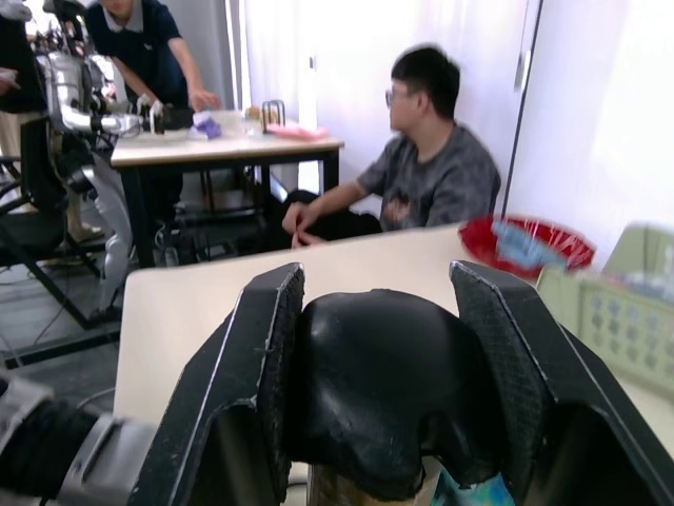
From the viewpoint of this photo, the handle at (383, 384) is 2.6 inches away.
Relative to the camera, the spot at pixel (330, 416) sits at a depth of 2.6 inches.
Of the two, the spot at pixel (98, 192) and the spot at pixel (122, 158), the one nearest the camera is the spot at pixel (122, 158).
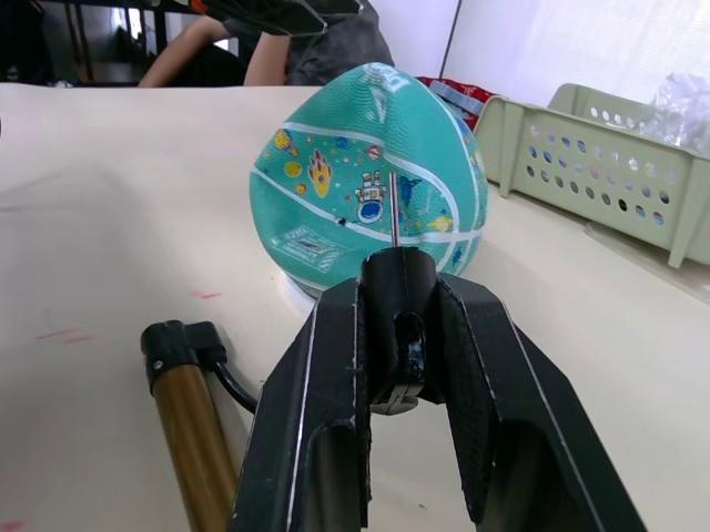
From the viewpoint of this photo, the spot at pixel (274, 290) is 13.7 inches away.
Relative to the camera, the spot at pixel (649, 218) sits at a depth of 17.9 inches.
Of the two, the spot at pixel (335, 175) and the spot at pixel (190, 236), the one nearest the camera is the spot at pixel (335, 175).
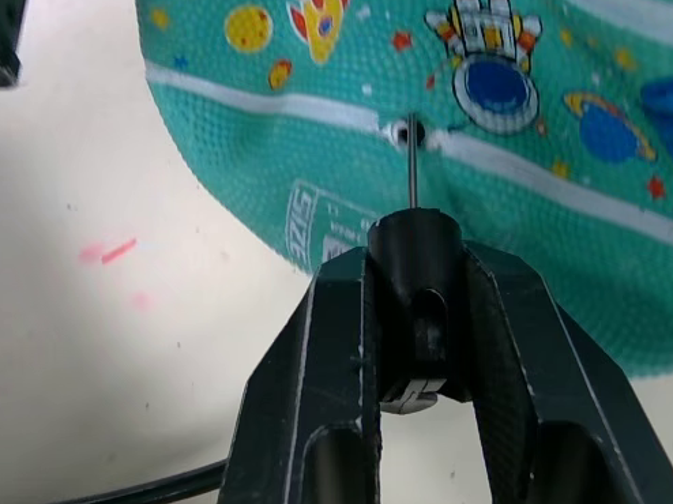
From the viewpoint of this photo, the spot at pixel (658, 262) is 3.5 inches away.
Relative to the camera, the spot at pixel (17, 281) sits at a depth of 8.5 inches.
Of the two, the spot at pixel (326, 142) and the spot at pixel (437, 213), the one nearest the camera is the spot at pixel (437, 213).
